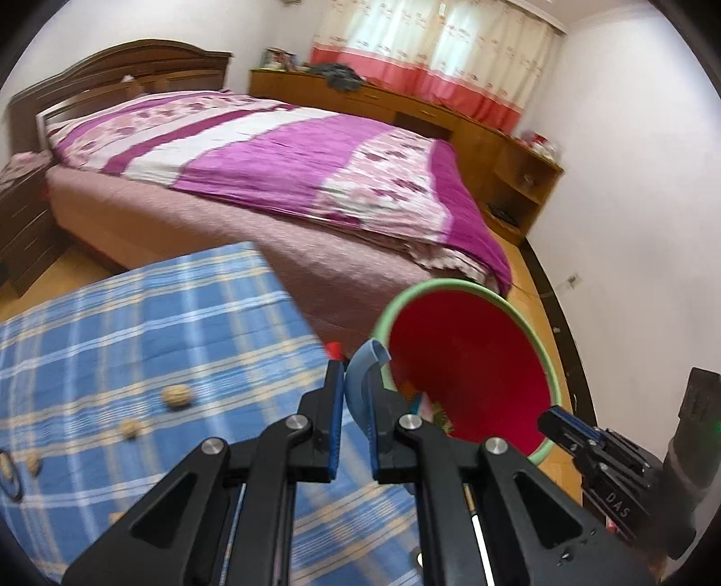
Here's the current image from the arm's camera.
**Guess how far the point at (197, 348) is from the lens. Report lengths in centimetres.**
roughly 22.5 cm

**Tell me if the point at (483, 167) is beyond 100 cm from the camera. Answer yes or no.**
yes

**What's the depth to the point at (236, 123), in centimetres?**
roughly 104.5 cm

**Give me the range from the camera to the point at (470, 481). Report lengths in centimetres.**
roughly 6.3 cm

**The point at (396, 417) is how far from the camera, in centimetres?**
roughly 8.1 cm

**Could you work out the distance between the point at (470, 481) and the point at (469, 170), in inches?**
roughly 109.3 in

